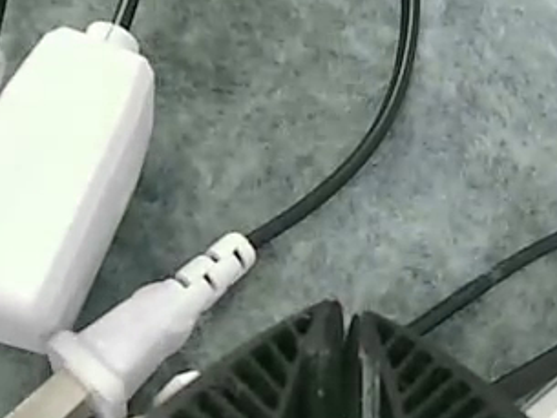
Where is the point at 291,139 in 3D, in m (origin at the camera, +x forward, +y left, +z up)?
(0.171, -0.003, 0.014)

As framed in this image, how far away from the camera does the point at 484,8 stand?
0.187 meters

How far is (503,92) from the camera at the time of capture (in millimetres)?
182

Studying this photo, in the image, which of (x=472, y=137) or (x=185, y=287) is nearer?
(x=185, y=287)

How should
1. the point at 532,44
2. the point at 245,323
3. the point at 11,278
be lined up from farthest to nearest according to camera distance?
the point at 532,44 > the point at 245,323 > the point at 11,278

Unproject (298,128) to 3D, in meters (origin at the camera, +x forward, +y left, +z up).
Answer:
(0.172, -0.004, 0.017)

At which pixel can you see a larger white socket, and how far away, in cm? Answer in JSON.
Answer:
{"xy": [39, 185], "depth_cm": 13.4}

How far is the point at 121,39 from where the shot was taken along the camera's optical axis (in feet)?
0.499

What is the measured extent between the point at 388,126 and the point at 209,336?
2.23 inches

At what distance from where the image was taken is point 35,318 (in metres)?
0.130

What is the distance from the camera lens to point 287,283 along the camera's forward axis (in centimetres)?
16.3

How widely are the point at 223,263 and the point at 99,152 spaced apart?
30 millimetres

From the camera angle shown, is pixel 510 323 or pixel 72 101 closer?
pixel 72 101

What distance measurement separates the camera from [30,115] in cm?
13.7

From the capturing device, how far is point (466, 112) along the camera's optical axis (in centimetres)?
17.9

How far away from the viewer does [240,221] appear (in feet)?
0.542

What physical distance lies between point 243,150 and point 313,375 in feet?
0.219

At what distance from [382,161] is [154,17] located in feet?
0.182
